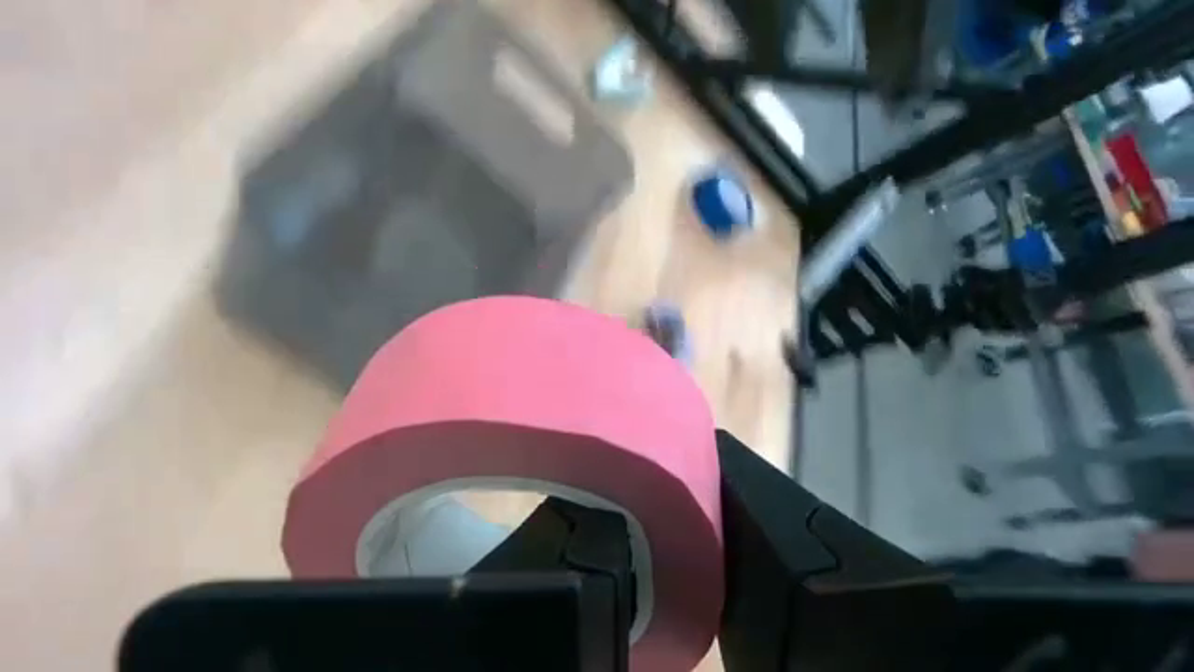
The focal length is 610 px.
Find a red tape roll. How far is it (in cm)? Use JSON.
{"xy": [525, 394], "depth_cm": 6.4}
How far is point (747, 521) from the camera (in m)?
0.071
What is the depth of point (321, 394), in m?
0.269
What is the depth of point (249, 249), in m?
0.269
